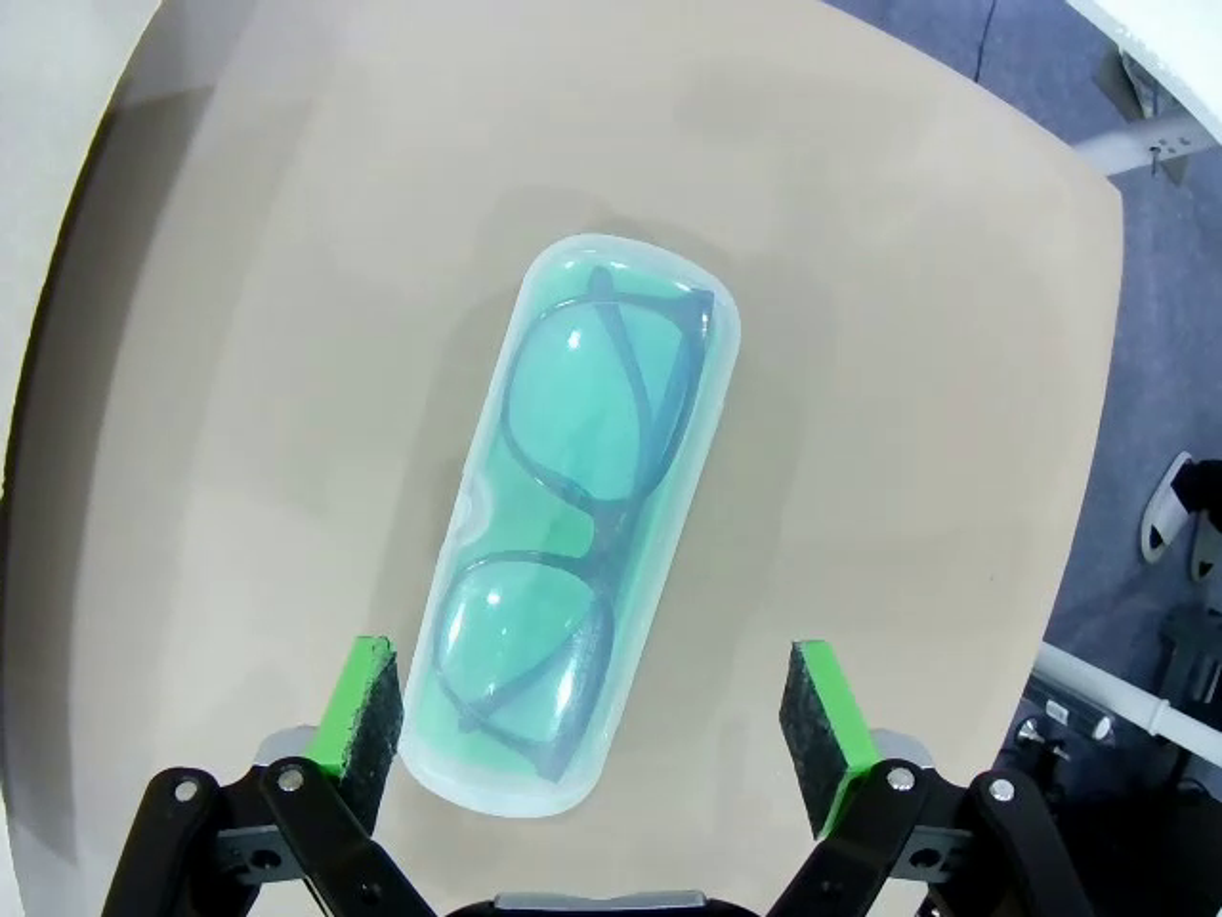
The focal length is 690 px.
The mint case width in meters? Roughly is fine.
0.07
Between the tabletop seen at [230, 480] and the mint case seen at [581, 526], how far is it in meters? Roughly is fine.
0.11
